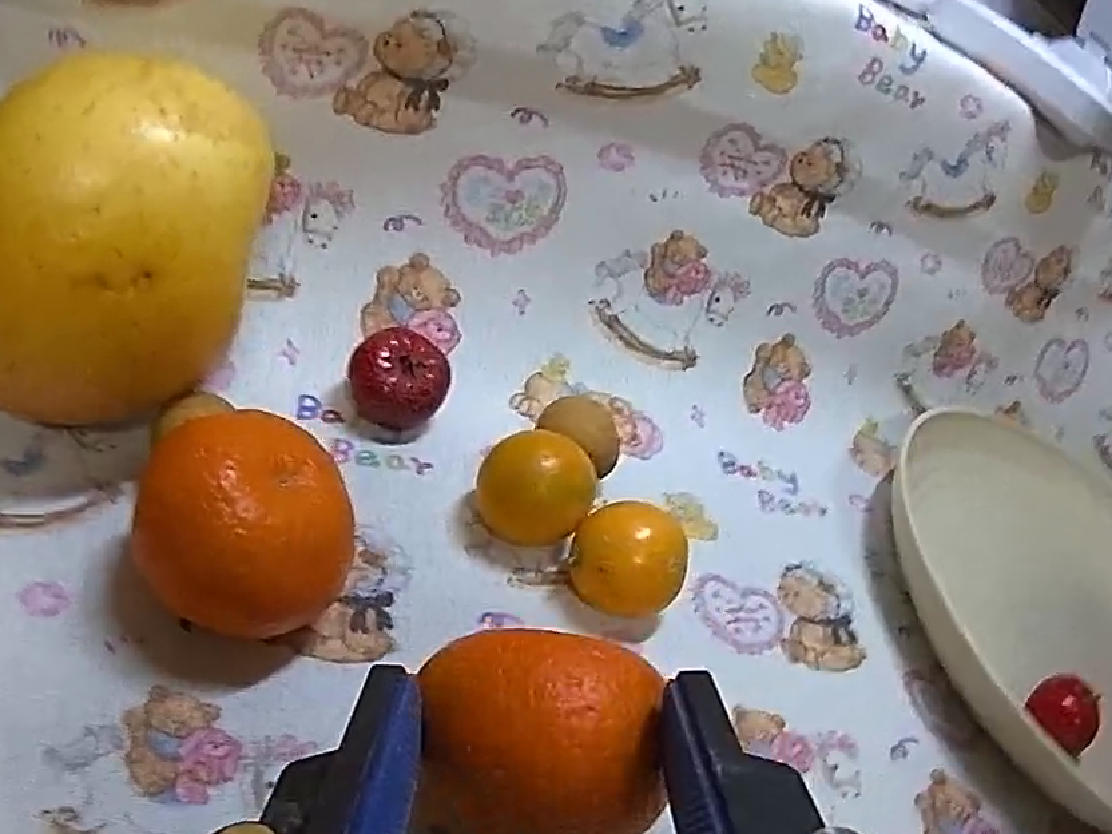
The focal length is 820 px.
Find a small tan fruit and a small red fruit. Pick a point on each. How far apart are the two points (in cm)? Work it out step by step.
Small tan fruit: at (579, 435), depth ~ 21.7 cm
Small red fruit: at (398, 380), depth ~ 21.0 cm
Gap across the image ~ 4.9 cm
Depth gap = 21.7 - 21.0 = 0.7 cm
Total distance = sqrt(gap across the image**2 + depth gap**2) = sqrt(4.9**2 + 0.7**2) = 4.9 cm
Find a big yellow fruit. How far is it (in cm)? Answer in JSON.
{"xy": [94, 242], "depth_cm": 13.5}
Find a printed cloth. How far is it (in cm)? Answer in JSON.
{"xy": [471, 54], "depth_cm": 19.7}
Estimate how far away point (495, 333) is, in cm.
24.9
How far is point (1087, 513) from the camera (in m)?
0.302
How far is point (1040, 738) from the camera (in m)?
0.174
